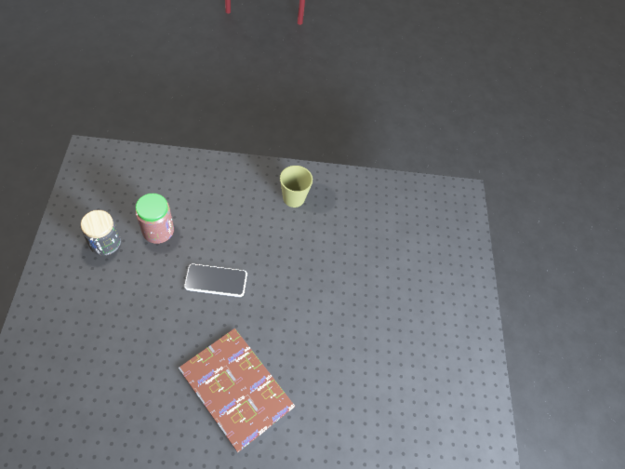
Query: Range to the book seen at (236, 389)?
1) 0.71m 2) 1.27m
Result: 2)
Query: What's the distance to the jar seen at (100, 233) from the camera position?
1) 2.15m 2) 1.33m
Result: 2)
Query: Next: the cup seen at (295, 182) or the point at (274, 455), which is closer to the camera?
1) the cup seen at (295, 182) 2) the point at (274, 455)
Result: 2)
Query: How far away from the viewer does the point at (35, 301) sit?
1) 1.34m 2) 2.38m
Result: 1)
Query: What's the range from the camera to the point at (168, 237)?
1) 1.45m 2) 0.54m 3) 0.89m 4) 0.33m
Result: 1)
